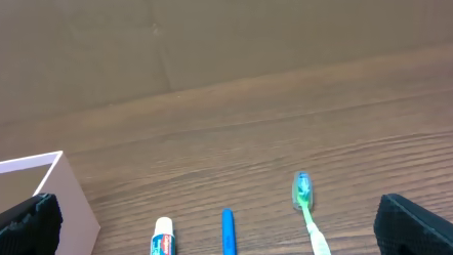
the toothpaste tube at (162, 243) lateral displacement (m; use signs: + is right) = -0.046
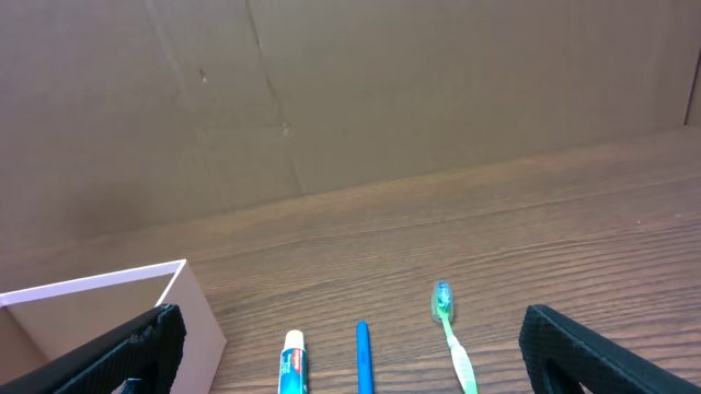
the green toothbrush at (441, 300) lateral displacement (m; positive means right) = +0.085
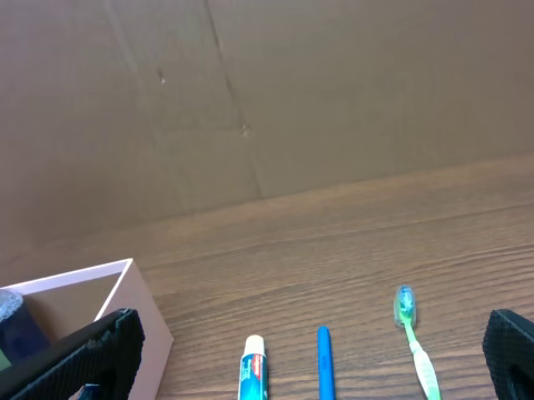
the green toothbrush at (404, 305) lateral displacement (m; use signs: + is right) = +0.085
